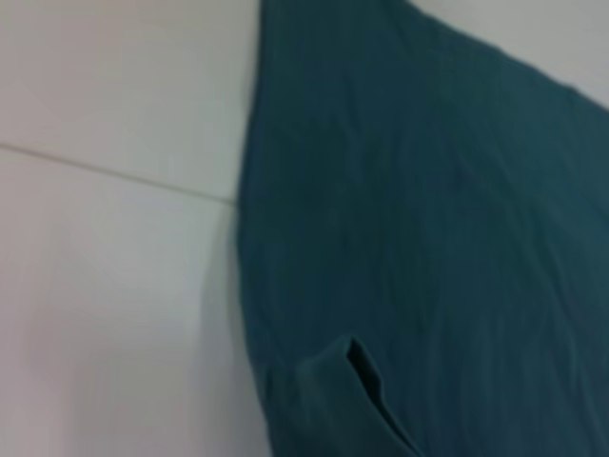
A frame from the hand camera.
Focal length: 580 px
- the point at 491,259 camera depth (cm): 41.7
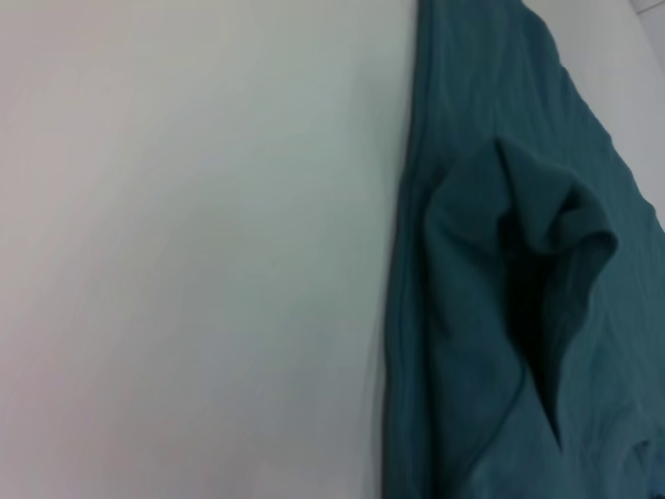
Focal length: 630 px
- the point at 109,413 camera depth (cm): 13.6
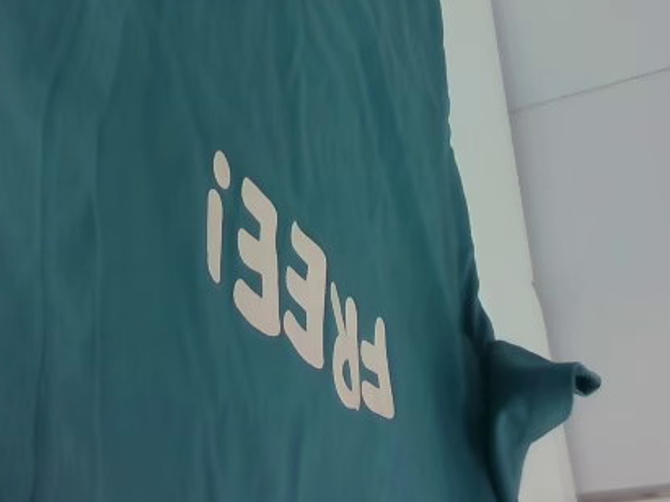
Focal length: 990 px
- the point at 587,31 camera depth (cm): 98.9
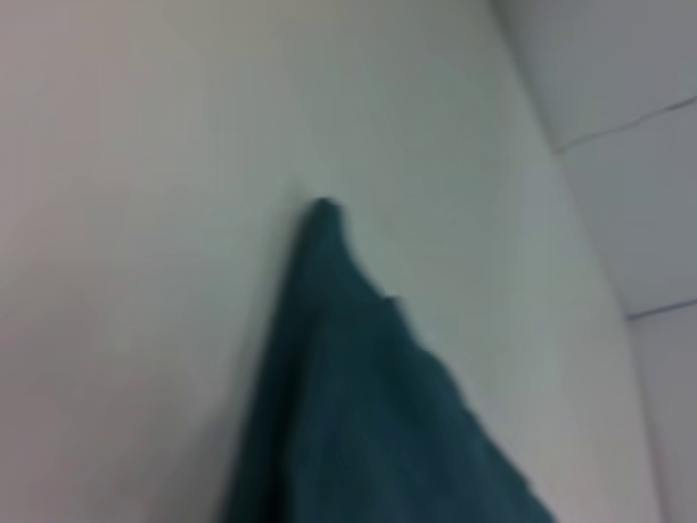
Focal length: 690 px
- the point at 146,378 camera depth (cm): 19.6
